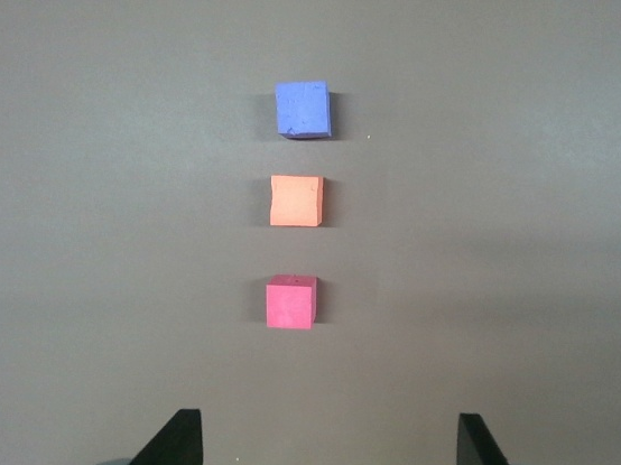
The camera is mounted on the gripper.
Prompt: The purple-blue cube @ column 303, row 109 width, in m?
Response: 0.065 m

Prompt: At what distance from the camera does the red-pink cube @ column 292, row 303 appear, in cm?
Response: 57.2 cm

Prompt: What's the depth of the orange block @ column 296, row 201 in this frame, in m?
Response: 0.543 m

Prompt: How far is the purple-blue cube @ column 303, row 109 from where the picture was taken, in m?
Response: 0.522 m

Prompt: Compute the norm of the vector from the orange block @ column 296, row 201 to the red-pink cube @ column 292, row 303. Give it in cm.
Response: 13.3 cm

